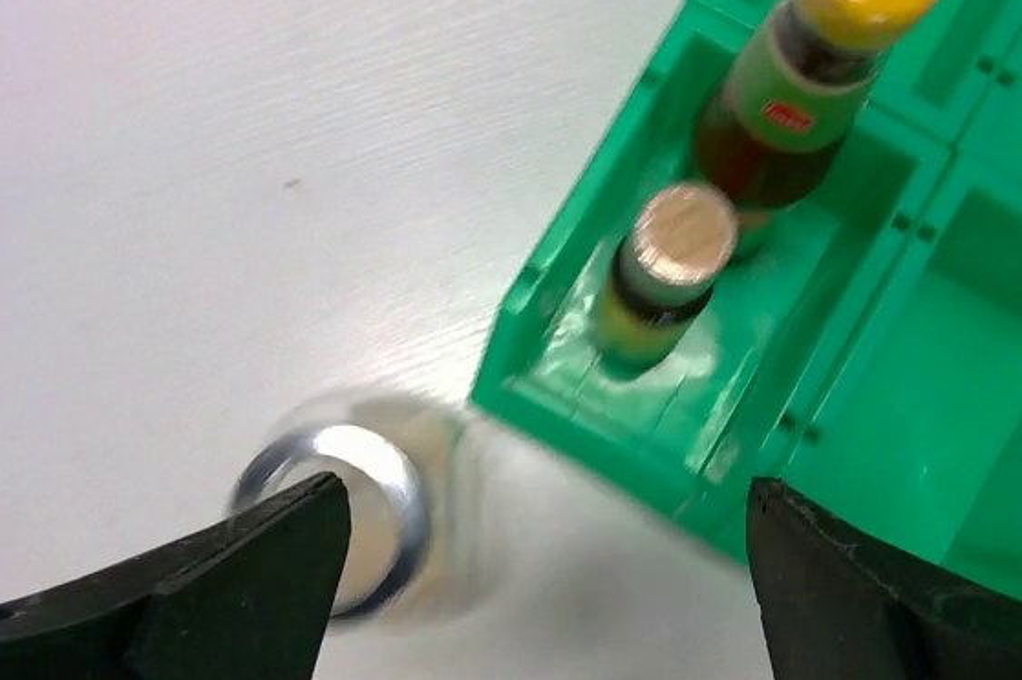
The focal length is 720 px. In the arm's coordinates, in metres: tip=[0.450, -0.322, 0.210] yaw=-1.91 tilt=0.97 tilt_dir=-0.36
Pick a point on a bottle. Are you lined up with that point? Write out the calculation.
Bottle: pixel (772, 128)
Spot straight below the gripper: (548, 481)
Error right in the picture ≈ 0.066 m
Error up in the picture ≈ 0.106 m
Picture right, in the arm's axes = (cos(yaw), sin(yaw)) = (cos(-1.91), sin(-1.91)) = (-0.333, -0.943)
Picture up, in the arm's axes = (-sin(yaw), cos(yaw)) = (0.943, -0.333)
Move = error right · picture right + error up · picture up = 0.066 · (-0.333, -0.943) + 0.106 · (0.943, -0.333) = (0.078, -0.098) m
Target = tip + move = (0.450, -0.322) + (0.078, -0.098) = (0.528, -0.420) m
Distance to move = √(0.078² + (-0.098)²) = 0.125 m
Lined up (within 0.02 m)? 0.125 ≥ 0.02, so no
